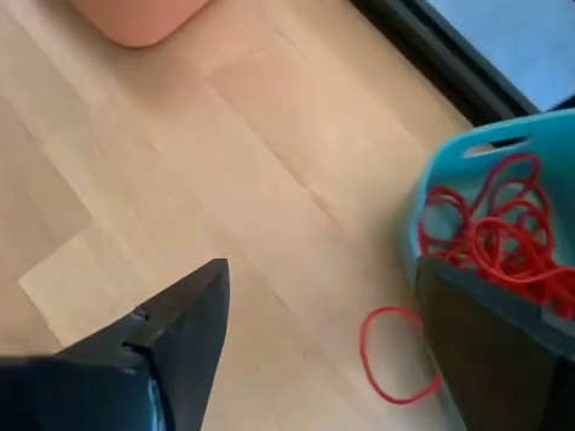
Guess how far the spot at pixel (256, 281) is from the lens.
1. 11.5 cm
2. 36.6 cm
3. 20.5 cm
3

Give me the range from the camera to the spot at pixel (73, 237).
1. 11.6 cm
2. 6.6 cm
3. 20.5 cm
3

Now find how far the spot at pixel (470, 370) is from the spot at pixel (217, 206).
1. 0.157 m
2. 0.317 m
1

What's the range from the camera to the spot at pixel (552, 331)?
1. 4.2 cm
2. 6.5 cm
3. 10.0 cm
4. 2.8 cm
2

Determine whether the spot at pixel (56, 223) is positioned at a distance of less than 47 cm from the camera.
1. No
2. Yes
2

